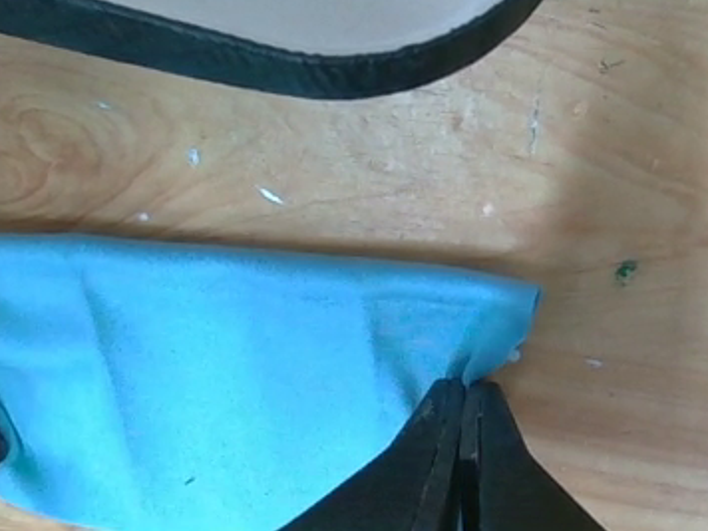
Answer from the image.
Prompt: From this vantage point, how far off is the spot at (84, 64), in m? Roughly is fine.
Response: 0.15 metres

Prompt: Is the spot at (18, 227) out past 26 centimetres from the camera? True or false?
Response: False

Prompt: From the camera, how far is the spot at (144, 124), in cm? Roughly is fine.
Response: 15 centimetres

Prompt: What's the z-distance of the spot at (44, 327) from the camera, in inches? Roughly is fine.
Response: 7 inches

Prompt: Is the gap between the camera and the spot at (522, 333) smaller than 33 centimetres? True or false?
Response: True

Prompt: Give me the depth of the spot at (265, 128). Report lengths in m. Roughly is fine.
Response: 0.14 metres

